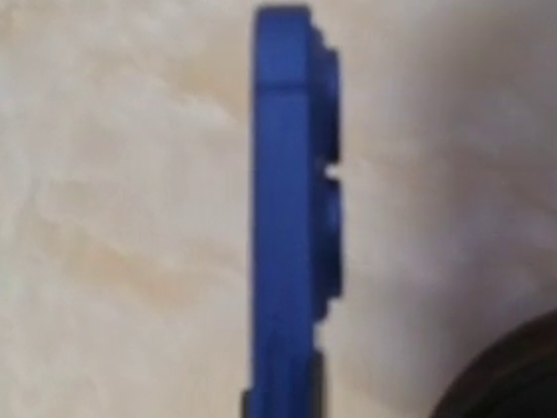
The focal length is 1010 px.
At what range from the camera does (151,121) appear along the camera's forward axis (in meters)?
0.251

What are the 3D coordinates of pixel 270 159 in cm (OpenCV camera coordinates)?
(-0.1, -0.6, 11.8)

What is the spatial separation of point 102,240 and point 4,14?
0.280ft

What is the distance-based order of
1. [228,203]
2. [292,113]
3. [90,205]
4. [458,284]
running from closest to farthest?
[292,113] < [458,284] < [228,203] < [90,205]

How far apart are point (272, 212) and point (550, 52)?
92 mm

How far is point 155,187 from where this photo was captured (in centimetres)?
24.8

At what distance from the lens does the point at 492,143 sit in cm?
19.2

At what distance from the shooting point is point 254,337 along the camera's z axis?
0.113 m

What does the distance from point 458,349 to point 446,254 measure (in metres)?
0.019

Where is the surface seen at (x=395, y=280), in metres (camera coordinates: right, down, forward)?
(0.024, 0.014, 0.202)

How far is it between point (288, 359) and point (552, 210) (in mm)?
87

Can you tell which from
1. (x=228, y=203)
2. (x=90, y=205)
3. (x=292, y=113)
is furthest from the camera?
(x=90, y=205)

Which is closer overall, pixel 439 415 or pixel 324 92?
pixel 324 92

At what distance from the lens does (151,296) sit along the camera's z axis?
24.5 centimetres

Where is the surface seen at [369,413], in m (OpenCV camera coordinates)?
(0.018, 0.041, 0.202)

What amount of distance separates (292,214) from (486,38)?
95 mm

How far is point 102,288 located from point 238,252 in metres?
0.047

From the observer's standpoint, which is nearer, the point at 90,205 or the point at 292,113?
the point at 292,113

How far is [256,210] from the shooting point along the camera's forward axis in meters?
0.116

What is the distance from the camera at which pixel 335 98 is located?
0.433 feet

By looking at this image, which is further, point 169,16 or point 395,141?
point 169,16

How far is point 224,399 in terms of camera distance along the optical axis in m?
0.227

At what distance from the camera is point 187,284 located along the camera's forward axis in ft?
0.781
